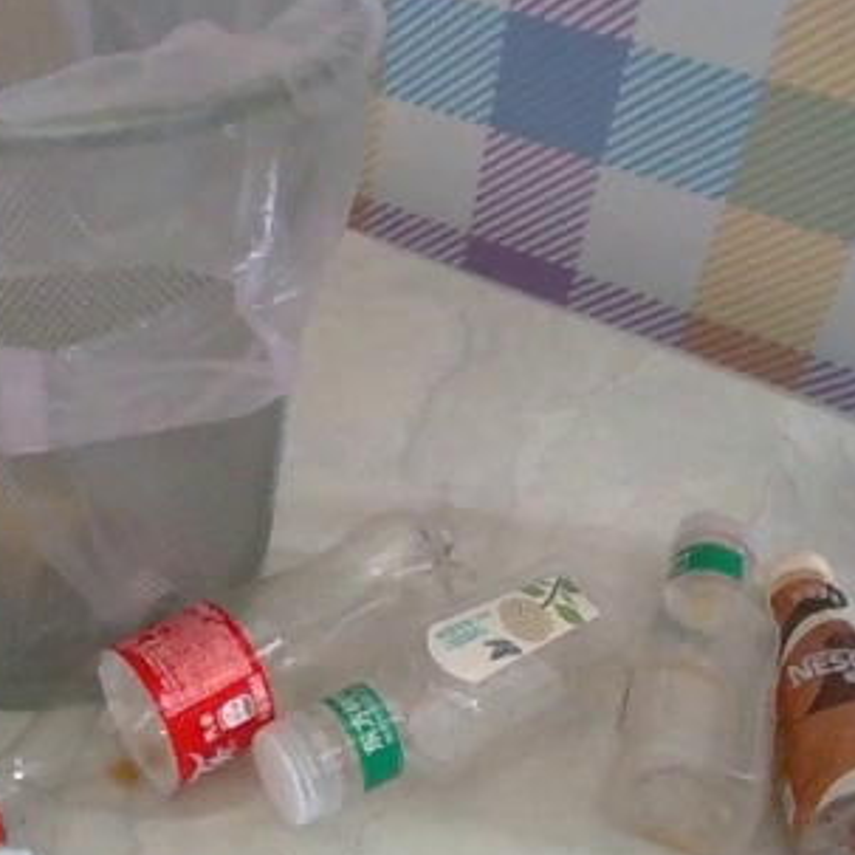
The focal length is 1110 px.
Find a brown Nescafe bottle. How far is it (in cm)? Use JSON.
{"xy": [839, 712], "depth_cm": 43.7}
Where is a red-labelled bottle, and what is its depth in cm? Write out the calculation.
Pixel: (201, 689)
Endpoints: (167, 622), (233, 753)
Span in pixels = sqrt((233 - 167)^2 + (753 - 622)^2) = 147 px
Physical span: about 5.6 cm
Distance = focal length * physical span / span in pixels = 1110 * 5.6 / 147 = 42.3 cm
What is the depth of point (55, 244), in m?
0.311
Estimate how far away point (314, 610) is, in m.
0.475
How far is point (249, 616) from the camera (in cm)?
46.4
